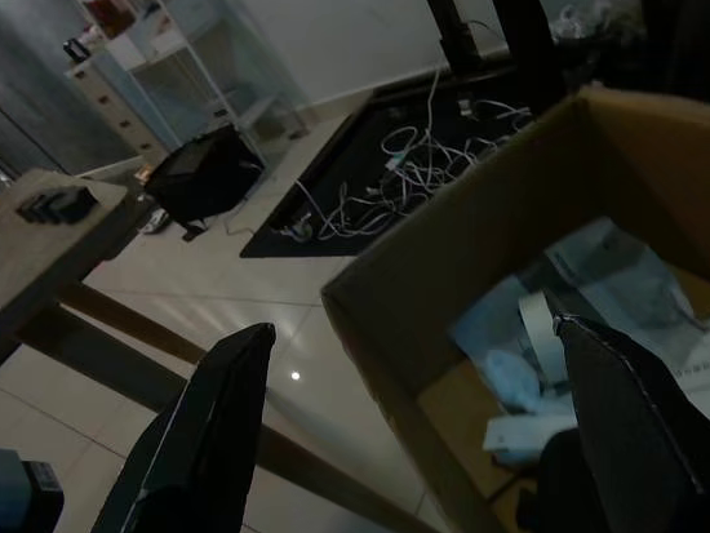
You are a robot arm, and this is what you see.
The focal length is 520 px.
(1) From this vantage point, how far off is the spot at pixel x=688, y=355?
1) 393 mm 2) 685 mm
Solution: 1
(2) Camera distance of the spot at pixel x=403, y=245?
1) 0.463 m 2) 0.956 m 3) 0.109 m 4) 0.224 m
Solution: 1
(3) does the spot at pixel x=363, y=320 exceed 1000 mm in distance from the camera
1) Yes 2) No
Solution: 2
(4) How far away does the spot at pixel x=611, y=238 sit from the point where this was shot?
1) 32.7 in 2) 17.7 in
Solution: 2
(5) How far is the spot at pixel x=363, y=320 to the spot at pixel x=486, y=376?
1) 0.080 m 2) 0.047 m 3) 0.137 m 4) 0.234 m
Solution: 3
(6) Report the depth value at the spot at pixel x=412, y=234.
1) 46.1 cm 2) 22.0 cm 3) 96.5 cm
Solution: 1
